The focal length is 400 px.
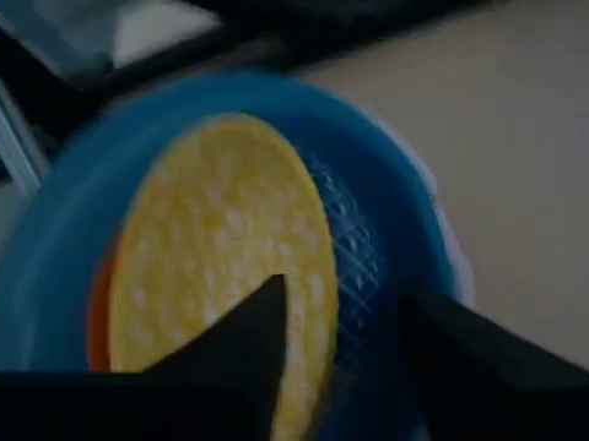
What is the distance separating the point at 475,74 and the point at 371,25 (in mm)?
90

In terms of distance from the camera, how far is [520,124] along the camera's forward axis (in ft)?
0.795

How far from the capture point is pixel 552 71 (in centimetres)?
24.9

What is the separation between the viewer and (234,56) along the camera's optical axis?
313mm

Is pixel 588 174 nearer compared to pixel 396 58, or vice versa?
pixel 588 174

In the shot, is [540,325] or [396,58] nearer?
[540,325]

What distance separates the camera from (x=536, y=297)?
0.200m

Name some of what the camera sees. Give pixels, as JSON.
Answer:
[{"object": "speckled yellow bowl", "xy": [214, 245]}]

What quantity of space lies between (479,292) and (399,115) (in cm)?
13.1

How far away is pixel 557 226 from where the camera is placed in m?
0.211

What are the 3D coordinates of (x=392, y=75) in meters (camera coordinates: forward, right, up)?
(0.293, 0.072, 0.107)

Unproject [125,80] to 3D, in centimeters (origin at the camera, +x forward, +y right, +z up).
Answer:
(30.7, -13.0, 10.8)

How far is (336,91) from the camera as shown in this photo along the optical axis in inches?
11.98

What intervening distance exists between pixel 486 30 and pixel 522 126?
0.088m

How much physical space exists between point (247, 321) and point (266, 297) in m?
0.014

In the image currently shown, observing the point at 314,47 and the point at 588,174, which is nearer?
the point at 588,174

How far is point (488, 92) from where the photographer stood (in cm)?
25.9

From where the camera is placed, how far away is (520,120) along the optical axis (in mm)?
243
